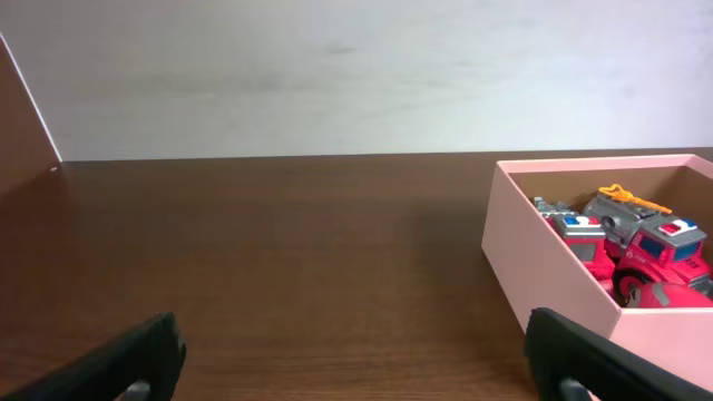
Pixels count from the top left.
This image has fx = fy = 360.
(1) Quick check: how far is point x=520, y=267 from point x=312, y=187?
1. 3.2 centimeters
2. 14.6 centimeters
3. 6.8 centimeters
4. 31.4 centimeters
Solution: 4
(2) Quick check: how far is point x=613, y=233 from point x=277, y=126?
1. 11.3 centimeters
2. 5.4 centimeters
3. 23.6 centimeters
4. 49.1 centimeters
Solution: 4
(3) Quick check: how far is point x=54, y=319 from point x=435, y=111?
1. 26.9 centimeters
2. 54.3 centimeters
3. 222.3 centimeters
4. 109.9 centimeters
Solution: 2
(4) Estimate the camera's range to point x=54, y=319.
1. 3.8 centimeters
2. 15.9 centimeters
3. 7.8 centimeters
4. 32.4 centimeters
Solution: 4
